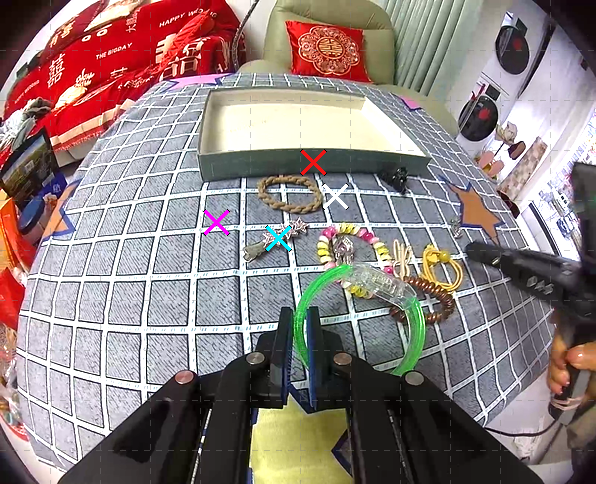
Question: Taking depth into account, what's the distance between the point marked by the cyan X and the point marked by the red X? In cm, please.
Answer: approx. 9.8 centimeters

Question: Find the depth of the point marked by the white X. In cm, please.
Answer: approx. 22.6 centimeters

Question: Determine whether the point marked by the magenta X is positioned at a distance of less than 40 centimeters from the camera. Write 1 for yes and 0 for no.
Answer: 1

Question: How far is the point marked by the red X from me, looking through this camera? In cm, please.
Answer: approx. 22.4 centimeters

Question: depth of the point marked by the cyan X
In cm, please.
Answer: approx. 18.0 centimeters

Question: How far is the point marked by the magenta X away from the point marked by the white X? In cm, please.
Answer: approx. 11.8 centimeters

